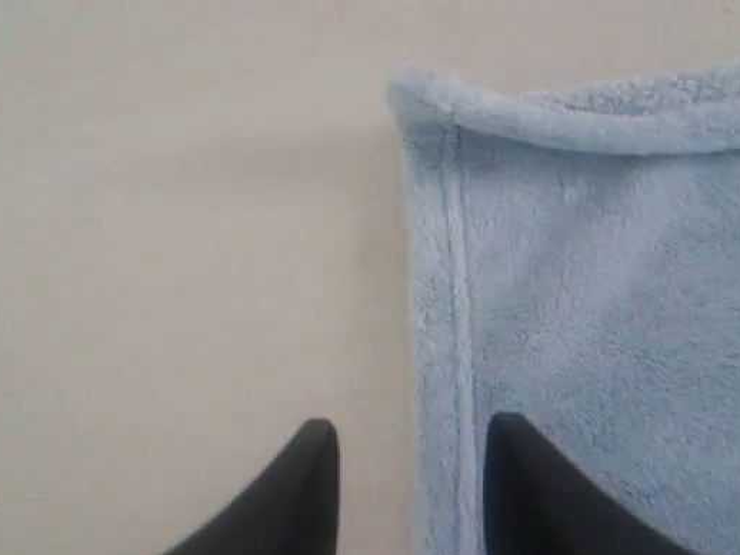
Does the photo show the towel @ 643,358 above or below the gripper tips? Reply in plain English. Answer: The towel @ 643,358 appears above the gripper tips in the photo.
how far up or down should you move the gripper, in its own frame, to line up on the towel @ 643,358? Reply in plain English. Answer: The TCP, moving up or down in the tool frame to center on the towel @ 643,358, needs to go 2.8 centimeters down.
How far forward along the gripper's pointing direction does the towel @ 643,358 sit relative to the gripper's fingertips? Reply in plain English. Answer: Only counting the approach direction, the towel @ 643,358 is forward of the fingertip plane by 11.9 centimeters.
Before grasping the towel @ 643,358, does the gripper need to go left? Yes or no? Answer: No.
